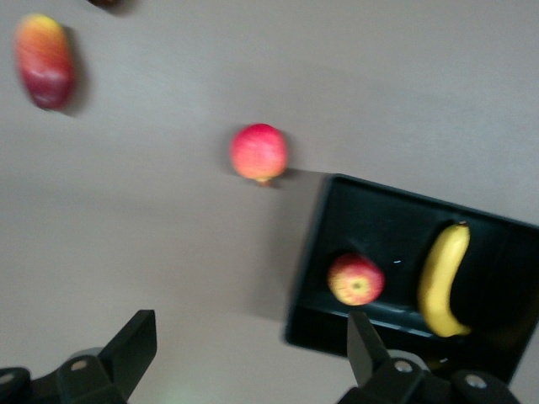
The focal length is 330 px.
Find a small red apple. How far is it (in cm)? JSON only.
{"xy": [356, 281], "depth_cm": 45.3}
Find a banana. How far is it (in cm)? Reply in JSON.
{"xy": [446, 254], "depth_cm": 47.0}
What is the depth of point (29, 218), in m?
0.528
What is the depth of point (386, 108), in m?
0.470
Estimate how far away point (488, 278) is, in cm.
51.3
